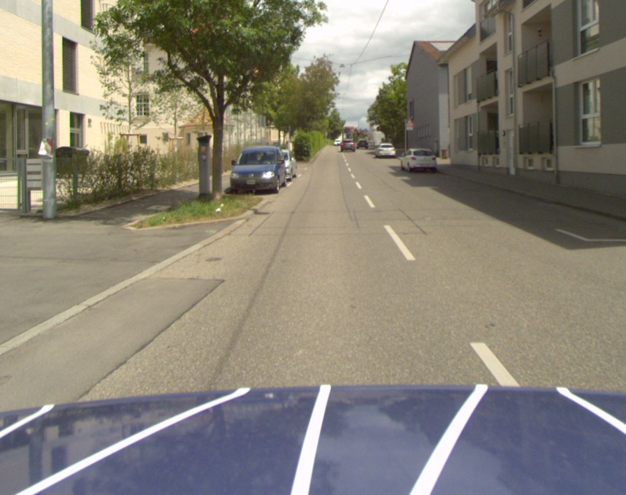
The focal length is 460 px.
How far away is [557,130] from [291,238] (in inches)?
470

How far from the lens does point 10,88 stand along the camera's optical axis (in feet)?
58.6

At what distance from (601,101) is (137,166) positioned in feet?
47.6

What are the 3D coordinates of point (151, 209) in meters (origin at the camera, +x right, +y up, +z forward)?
(-4.37, 1.07, 12.80)

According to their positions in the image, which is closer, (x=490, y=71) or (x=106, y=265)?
(x=106, y=265)

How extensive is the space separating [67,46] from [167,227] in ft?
57.5

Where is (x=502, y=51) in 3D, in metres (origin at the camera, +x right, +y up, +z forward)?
(9.03, 9.16, 20.23)

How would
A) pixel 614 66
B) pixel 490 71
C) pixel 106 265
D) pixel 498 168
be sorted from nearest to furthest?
1. pixel 106 265
2. pixel 614 66
3. pixel 498 168
4. pixel 490 71

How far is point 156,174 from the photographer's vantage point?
639 inches

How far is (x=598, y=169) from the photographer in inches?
533

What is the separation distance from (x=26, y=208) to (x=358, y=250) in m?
8.21

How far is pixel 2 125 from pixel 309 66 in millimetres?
25153

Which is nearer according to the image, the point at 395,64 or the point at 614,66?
the point at 614,66

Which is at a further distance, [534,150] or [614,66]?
[534,150]

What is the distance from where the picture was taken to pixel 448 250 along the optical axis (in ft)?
25.5

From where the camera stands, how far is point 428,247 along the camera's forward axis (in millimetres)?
8074

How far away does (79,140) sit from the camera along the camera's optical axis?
77.5 ft

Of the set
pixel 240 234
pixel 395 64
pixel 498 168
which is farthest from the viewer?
pixel 395 64

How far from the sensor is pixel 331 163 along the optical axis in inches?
1475

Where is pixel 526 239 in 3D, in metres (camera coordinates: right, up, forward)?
(4.01, 0.18, 8.64)

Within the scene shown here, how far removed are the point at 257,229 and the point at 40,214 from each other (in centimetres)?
584

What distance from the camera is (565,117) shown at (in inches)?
598

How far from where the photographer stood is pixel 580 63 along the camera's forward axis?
45.3ft
